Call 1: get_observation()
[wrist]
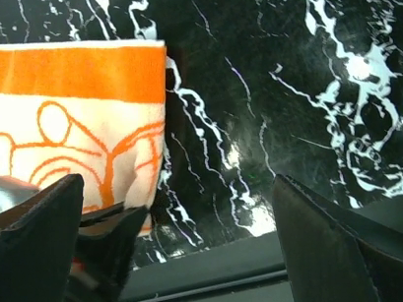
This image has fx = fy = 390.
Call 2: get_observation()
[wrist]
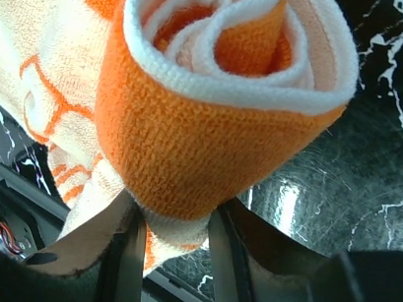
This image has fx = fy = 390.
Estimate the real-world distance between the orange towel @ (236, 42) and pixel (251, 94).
1.8 centimeters
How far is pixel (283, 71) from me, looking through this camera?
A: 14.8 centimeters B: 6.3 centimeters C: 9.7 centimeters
C
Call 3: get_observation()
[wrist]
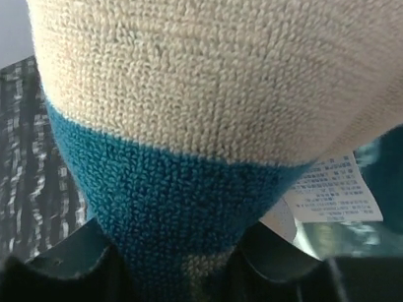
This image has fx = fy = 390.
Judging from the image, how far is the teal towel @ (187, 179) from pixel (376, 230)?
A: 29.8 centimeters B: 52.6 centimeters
A
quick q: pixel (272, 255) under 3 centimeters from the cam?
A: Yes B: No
B
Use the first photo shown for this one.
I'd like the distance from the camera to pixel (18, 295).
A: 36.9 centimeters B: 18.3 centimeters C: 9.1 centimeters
C
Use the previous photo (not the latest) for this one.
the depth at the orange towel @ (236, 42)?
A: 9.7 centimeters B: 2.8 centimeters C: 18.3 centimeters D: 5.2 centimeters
A
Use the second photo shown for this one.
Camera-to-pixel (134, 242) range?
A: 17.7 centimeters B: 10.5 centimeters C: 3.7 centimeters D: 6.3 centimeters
B
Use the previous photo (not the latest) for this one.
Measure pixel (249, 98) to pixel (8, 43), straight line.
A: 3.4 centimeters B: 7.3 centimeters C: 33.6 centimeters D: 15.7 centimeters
D
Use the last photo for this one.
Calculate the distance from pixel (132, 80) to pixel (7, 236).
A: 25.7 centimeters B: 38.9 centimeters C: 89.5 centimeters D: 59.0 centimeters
C
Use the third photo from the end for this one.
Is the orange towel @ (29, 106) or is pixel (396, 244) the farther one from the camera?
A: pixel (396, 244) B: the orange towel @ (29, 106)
B
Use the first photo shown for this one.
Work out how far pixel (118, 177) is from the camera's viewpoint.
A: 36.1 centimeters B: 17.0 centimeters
A
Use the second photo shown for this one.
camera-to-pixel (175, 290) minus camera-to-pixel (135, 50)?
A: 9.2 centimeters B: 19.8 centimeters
B
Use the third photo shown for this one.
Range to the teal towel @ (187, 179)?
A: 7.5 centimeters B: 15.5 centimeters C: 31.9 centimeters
A
